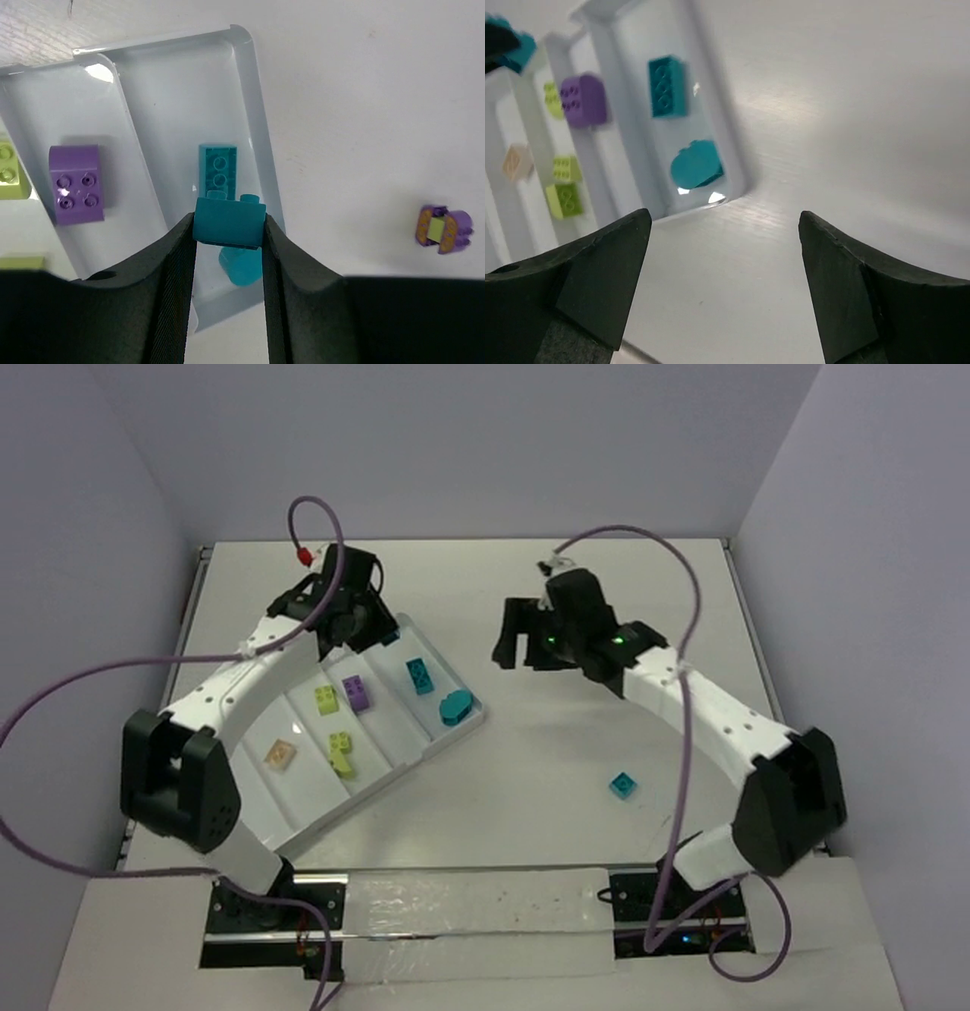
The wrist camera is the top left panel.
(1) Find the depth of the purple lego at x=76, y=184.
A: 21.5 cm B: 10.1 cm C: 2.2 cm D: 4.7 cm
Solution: A
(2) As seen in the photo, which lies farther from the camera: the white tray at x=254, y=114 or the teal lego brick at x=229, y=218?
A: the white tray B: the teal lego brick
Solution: A
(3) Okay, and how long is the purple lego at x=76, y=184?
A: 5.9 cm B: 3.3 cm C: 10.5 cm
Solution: A
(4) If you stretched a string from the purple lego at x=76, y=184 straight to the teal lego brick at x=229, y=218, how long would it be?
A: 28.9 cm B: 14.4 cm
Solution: B
